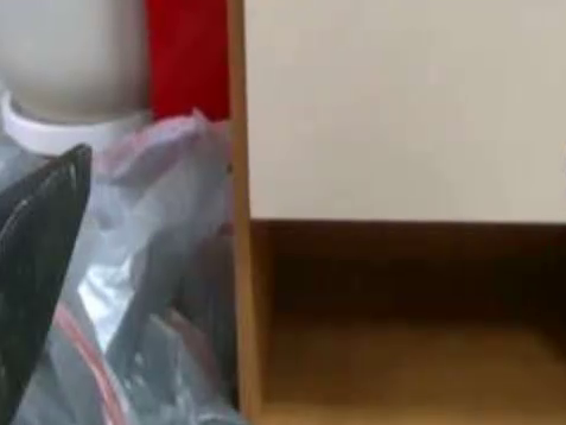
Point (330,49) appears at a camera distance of 37.9 cm.
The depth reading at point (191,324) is 60.3 cm.
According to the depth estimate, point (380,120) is 39.5 cm from the camera.
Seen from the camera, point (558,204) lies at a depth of 41.3 cm.
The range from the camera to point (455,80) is 38.3 cm.
